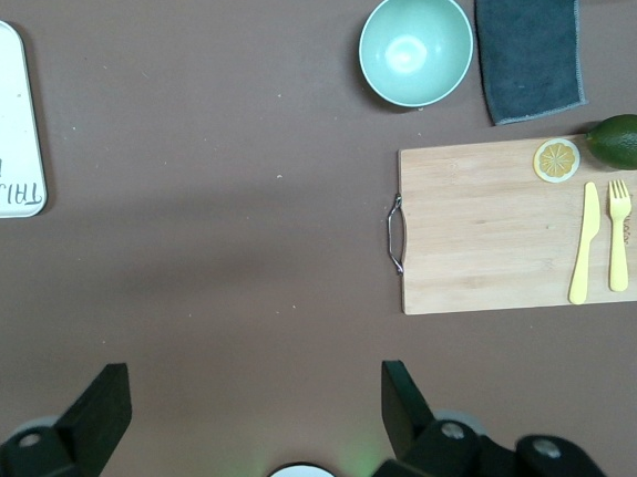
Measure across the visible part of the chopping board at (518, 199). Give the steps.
True size ≈ 23.7 cm
Edge pixels: (516, 140), (522, 307)
Size in the image = √((522 − 516)² + (307 − 140)²) = 167 px
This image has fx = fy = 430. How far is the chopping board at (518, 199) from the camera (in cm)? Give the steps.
Distance = focal length × true size / size in the image = 430 × 23.7 / 167 = 61.0 cm
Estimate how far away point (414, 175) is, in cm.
57.6
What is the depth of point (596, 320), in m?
0.61
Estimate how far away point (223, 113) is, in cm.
57.6
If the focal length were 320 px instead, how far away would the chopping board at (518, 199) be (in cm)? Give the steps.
Distance = focal length × true size / size in the image = 320 × 23.7 / 167 = 45.4 cm
